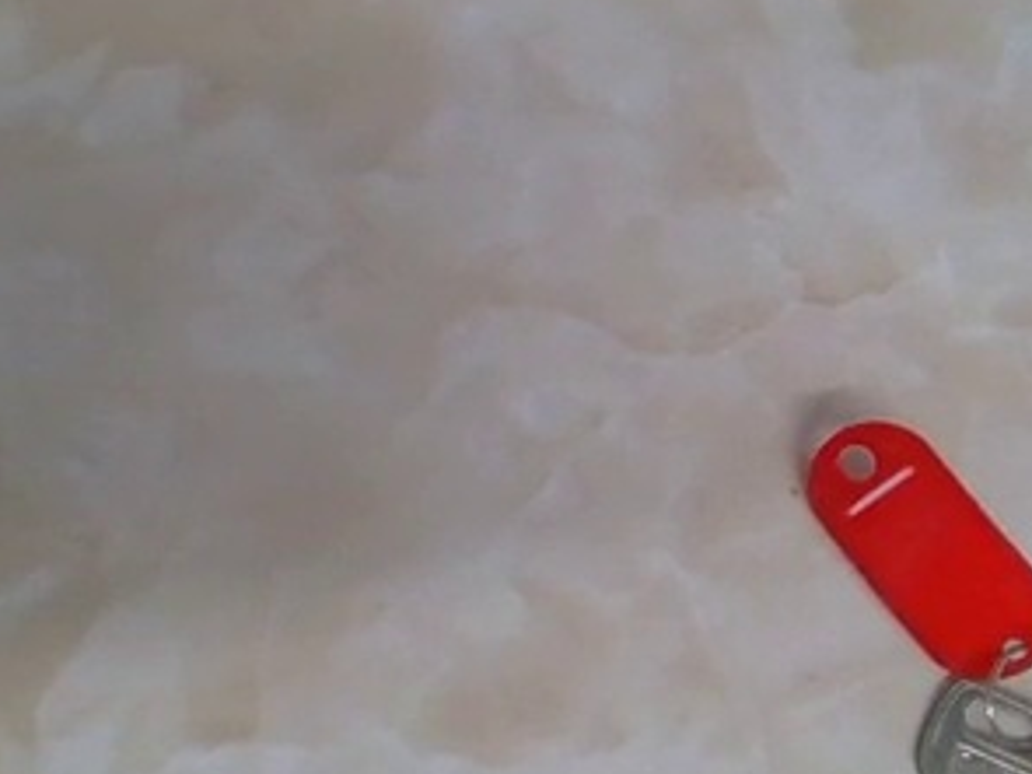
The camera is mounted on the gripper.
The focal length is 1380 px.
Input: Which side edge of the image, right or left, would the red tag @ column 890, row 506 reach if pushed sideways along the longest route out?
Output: Left.
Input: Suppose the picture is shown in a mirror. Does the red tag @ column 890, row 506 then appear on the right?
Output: No.
